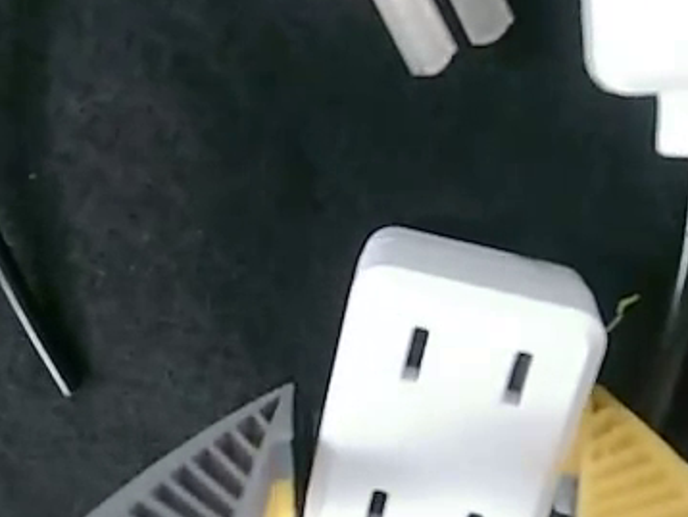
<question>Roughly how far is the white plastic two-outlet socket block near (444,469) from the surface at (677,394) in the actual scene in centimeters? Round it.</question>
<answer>3 cm</answer>
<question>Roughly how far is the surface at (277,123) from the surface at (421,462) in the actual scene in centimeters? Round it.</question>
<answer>5 cm</answer>
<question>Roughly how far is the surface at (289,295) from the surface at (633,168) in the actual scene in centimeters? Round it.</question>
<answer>5 cm</answer>
